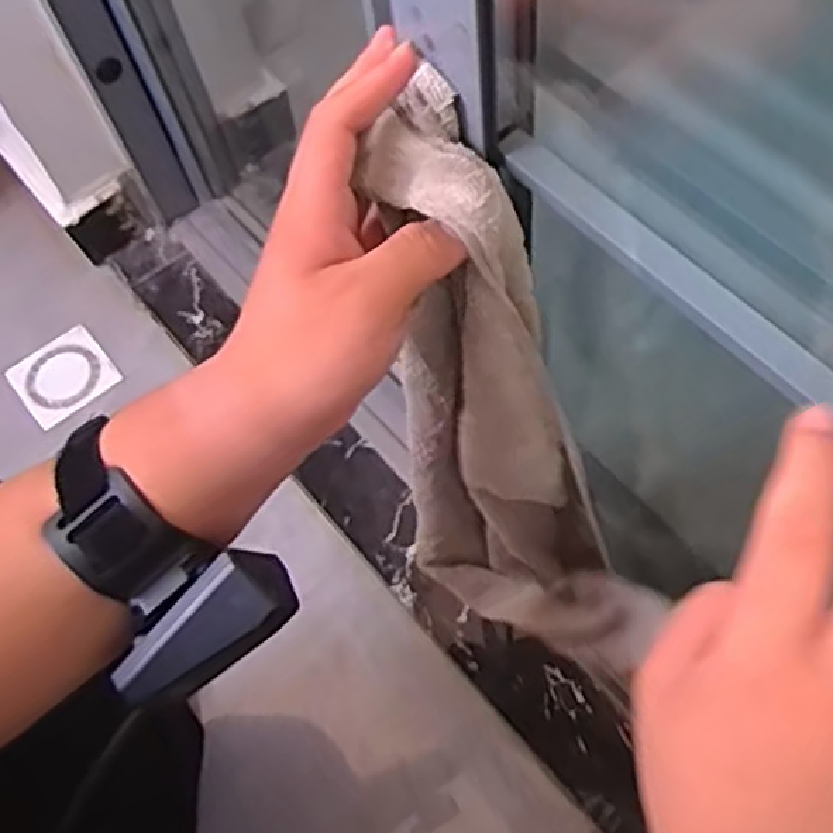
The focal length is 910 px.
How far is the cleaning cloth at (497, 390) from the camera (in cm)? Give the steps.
Edge pixels: (384, 112), (614, 700)
Real size ≈ 32.3 cm
Size in pixels = √((614 − 384)² + (700 − 112)²) = 631 px
Depth = focal length × real size ÷ size in pixels = 910 × 32.3 ÷ 631 = 46.6 cm
